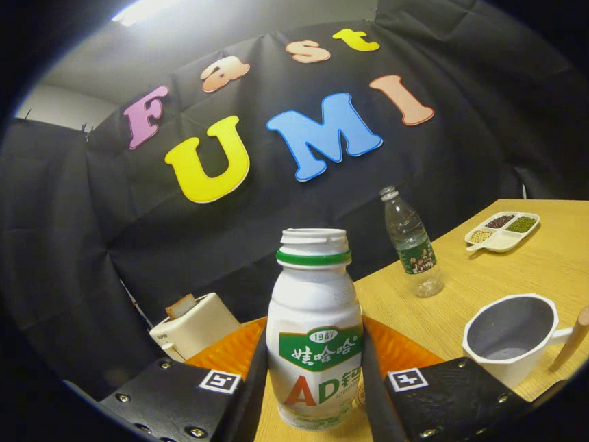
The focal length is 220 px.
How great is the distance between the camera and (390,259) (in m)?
0.666

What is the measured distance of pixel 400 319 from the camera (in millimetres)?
264

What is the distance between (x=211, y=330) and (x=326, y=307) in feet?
1.265

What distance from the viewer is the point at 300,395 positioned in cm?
8.6

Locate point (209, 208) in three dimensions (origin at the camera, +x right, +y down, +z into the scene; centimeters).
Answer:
(-28.1, -4.8, 70.2)

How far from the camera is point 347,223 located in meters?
0.680

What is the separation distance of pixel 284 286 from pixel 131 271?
2.965ft

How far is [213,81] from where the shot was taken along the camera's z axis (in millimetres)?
738

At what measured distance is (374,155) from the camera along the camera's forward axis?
690 millimetres

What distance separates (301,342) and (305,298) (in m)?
0.025

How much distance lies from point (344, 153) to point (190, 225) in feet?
1.901

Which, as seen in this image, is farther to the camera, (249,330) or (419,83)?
(419,83)

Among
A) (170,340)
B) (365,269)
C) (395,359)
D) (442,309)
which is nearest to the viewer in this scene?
(395,359)

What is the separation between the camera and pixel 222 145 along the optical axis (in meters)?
0.715

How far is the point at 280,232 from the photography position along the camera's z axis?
27.03 inches

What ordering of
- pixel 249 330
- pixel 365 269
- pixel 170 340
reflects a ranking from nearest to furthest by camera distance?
pixel 249 330 → pixel 170 340 → pixel 365 269

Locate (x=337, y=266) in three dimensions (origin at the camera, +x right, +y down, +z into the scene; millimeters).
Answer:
(19, 24, 99)

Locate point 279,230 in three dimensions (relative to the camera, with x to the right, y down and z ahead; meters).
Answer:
(-0.048, 0.033, 0.687)

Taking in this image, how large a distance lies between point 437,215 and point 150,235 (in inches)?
40.57

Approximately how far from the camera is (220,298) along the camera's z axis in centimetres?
68.1

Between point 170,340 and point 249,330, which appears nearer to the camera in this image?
point 249,330

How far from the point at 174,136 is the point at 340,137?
621 mm
